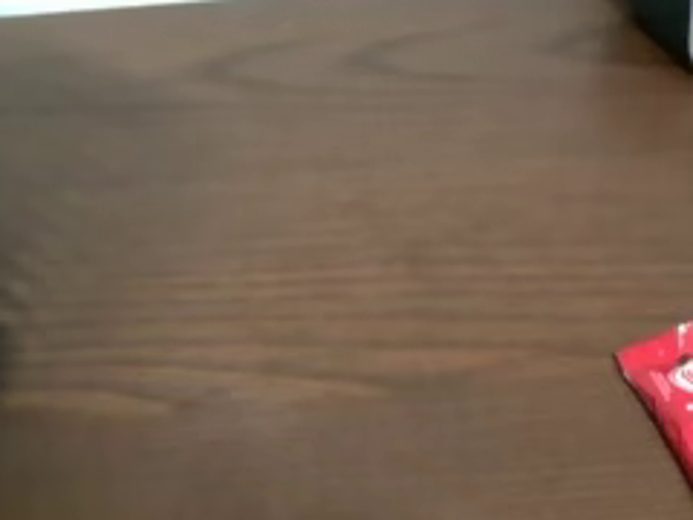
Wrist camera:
Is it the point at (243,325) or the point at (79,174) that's farther from the camera? Answer in a sentence.

The point at (79,174) is further away.

Depth of the point at (41,134) from the viewer? Tell me briefly.

Maybe 467 mm.

I need to know: is the point at (85,203) over 790 mm from the camera?

Nope

